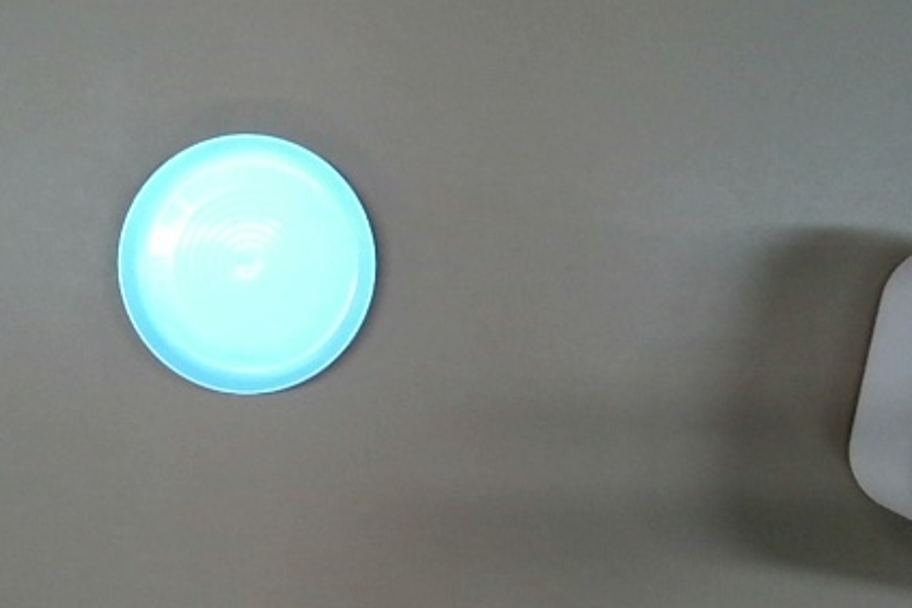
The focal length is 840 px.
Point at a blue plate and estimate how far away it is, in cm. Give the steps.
Location: (246, 240)
Edge pixels: (155, 172), (338, 355)
Apparent size = √((338 - 155)² + (355 - 172)²) = 259 px
Real size ≈ 18.6 cm
Distance = focal length · real size / apparent size = 840 · 18.6 / 259 = 60.3 cm
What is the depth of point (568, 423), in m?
0.62
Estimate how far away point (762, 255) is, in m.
0.61
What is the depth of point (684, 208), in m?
0.61
